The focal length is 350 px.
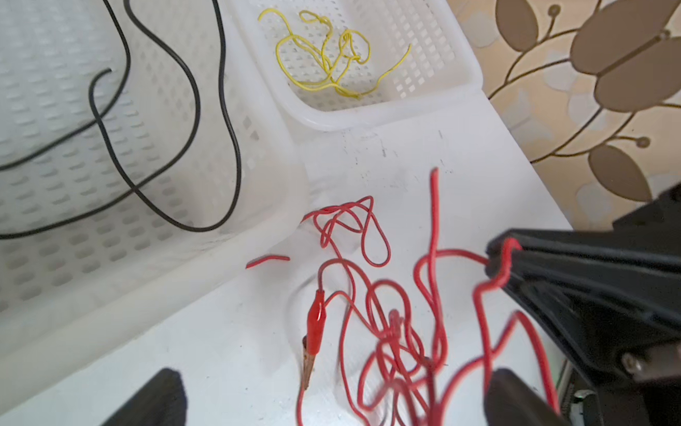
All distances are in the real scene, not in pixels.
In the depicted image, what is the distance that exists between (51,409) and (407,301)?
27.9 cm

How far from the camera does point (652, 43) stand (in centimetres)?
47.3

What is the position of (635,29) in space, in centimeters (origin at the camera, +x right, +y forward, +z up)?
(41.5, 47.7, 24.2)

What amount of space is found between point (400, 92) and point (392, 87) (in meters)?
0.01

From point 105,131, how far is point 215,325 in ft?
0.50

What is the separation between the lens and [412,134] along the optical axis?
446mm

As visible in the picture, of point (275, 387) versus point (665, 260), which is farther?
point (275, 387)

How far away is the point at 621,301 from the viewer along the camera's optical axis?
120mm

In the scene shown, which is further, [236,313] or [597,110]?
[597,110]

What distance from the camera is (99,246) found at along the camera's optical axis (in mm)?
232

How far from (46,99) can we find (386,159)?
1.027 feet

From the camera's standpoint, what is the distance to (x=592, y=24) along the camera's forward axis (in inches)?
19.84

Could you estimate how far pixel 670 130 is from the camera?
0.50 m

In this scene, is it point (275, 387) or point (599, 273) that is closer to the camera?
point (599, 273)

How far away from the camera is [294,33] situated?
1.262 ft

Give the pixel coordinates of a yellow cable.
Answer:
(320, 56)

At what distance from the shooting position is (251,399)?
257mm

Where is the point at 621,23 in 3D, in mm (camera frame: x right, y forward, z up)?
(401, 483, 254)
